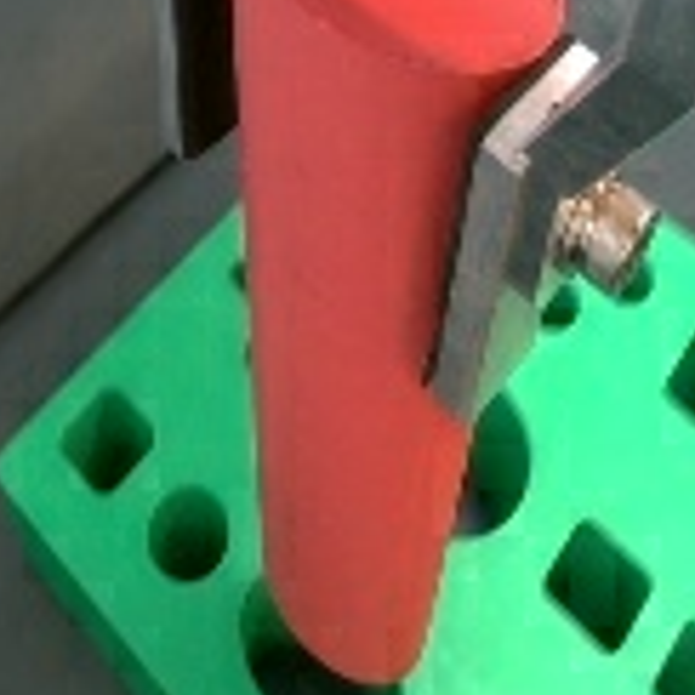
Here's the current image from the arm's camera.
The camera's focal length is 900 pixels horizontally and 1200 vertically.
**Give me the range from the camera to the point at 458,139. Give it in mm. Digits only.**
124

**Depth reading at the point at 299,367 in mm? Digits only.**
161

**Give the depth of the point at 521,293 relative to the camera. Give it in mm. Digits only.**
127

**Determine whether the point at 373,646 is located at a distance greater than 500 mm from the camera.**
No

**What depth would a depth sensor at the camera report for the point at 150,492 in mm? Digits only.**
289

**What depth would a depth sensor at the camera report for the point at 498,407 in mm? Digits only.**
323

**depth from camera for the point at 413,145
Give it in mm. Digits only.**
124

